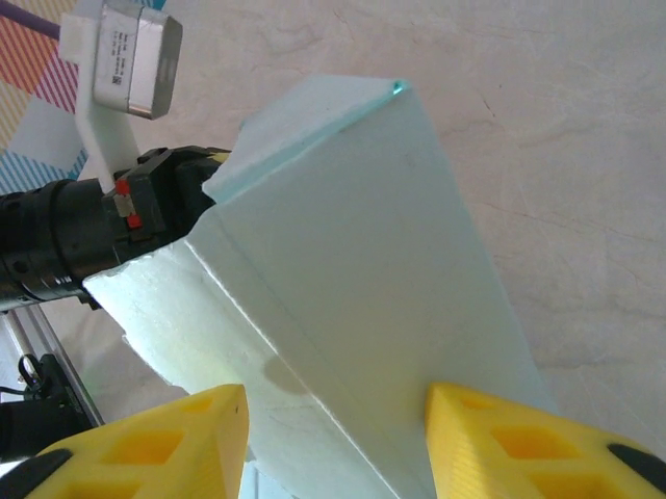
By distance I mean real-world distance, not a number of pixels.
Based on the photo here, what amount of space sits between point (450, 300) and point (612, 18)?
281mm

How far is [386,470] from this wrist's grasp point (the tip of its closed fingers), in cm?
2.1

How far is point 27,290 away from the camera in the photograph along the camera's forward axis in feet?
0.620

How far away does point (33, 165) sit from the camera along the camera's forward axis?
612 millimetres

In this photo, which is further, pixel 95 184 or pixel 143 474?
pixel 95 184

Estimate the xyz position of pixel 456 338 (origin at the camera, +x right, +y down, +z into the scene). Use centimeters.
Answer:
(2.9, 2.0, 9.2)

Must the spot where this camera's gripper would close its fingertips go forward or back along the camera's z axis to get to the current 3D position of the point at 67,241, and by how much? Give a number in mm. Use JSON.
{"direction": "forward", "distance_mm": 90}

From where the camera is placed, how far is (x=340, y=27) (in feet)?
1.262

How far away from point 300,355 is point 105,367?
0.471m

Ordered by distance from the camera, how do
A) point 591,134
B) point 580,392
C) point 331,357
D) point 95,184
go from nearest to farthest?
point 331,357, point 95,184, point 580,392, point 591,134

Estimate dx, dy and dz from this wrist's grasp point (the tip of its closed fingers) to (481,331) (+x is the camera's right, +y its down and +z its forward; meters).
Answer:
(0.034, -0.017, 0.002)

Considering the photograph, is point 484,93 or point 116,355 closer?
point 484,93

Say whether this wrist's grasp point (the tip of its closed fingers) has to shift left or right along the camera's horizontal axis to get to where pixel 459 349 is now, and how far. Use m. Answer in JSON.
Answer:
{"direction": "right", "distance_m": 0.028}

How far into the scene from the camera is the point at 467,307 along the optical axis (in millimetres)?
92

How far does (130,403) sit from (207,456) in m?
0.426

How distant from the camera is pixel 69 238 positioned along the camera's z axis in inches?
7.19

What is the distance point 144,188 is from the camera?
160mm

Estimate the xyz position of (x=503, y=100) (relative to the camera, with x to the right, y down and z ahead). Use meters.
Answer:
(0.123, -0.106, 0.287)

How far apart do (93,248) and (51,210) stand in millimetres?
26

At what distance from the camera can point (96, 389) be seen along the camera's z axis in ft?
1.537

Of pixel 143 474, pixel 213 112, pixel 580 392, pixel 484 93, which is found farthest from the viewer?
pixel 213 112

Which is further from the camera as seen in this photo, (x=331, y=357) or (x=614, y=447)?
(x=331, y=357)

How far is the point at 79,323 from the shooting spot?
0.516m

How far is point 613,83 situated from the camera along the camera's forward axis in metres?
0.252

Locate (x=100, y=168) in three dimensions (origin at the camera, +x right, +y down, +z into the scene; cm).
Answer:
(-9.8, -3.5, 17.4)

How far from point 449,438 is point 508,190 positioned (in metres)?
0.230

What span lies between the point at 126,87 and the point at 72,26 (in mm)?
29
